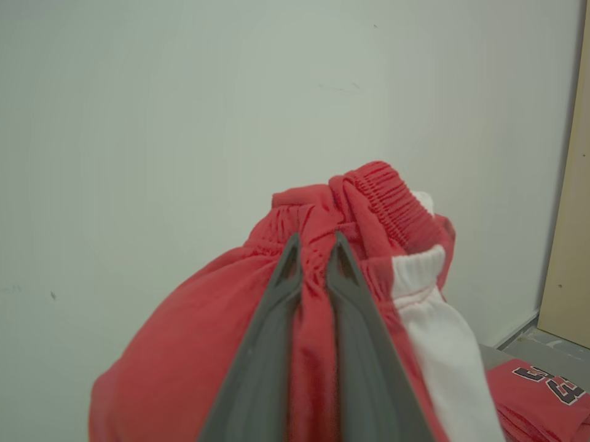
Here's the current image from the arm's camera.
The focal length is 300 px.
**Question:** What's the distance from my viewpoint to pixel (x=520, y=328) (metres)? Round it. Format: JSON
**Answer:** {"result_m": 1.04}

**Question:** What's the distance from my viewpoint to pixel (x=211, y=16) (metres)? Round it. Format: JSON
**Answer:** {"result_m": 0.41}

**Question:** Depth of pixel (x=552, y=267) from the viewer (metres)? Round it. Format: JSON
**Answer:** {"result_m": 1.09}

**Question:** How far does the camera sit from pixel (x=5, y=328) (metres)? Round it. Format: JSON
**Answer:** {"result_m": 0.33}

